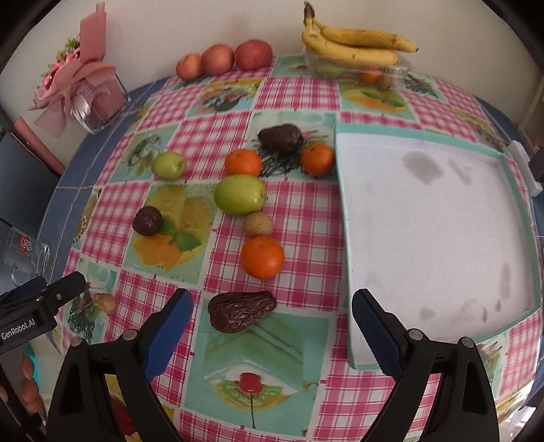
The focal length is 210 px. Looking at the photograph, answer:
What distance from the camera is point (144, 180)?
25.8 centimetres

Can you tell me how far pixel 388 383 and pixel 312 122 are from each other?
297 mm

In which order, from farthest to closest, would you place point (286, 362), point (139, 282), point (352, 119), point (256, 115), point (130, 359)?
point (256, 115), point (352, 119), point (139, 282), point (286, 362), point (130, 359)

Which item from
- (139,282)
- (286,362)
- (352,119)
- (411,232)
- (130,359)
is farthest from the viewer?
(352,119)

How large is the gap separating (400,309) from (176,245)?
225mm

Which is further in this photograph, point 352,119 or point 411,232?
point 352,119

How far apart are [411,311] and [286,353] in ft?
0.38

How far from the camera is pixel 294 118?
10.06 inches

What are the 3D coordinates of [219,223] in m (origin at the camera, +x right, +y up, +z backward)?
(-0.053, -0.002, -0.209)

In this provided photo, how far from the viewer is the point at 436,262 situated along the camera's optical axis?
153mm

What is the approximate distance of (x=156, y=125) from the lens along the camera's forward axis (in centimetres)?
31.4

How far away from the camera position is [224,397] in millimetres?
130

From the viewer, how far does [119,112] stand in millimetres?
397

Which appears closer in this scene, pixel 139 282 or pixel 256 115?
pixel 139 282

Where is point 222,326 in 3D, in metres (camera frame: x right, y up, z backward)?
(-0.038, -0.079, -0.142)

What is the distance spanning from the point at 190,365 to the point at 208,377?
21 millimetres

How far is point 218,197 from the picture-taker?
19.0 centimetres

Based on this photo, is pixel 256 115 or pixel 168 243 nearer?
pixel 168 243

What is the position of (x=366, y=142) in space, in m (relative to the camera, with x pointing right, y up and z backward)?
(0.109, 0.092, -0.216)

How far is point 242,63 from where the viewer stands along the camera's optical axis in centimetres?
33.1

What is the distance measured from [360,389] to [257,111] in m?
0.34

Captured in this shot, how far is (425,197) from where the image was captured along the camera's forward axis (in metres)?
0.18

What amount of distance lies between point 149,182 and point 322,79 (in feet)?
1.06
